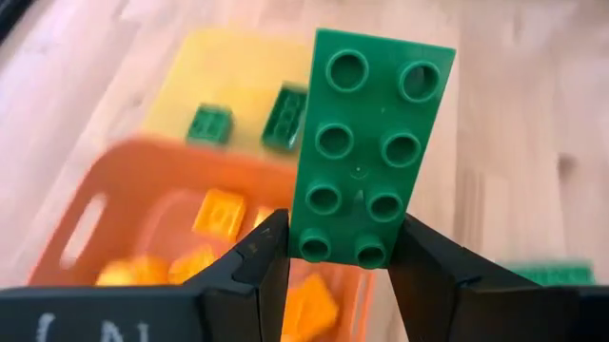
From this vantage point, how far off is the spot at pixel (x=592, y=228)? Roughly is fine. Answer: about 10 inches
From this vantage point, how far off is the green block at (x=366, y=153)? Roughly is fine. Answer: about 3 inches
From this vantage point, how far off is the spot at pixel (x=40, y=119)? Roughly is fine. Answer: about 13 inches
